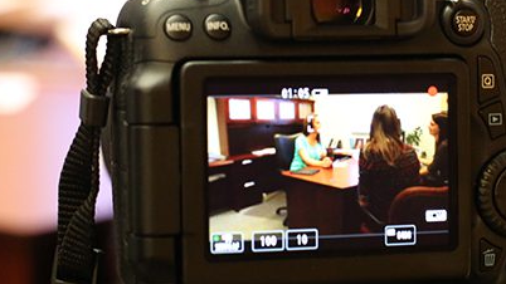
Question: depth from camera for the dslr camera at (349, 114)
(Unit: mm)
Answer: ~437 mm

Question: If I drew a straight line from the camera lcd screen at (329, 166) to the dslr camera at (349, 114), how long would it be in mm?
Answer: ~15 mm

